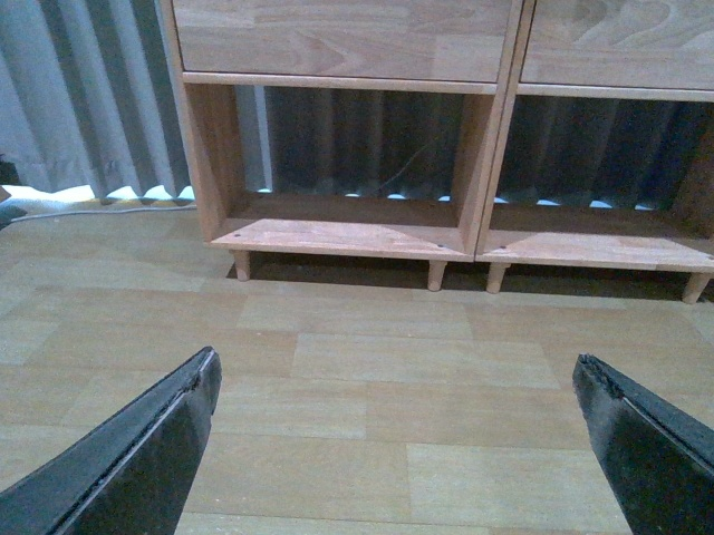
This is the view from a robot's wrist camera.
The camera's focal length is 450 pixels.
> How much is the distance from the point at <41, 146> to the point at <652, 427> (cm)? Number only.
150.6
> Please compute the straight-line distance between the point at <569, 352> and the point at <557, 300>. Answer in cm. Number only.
18.0
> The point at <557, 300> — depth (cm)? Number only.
104.5
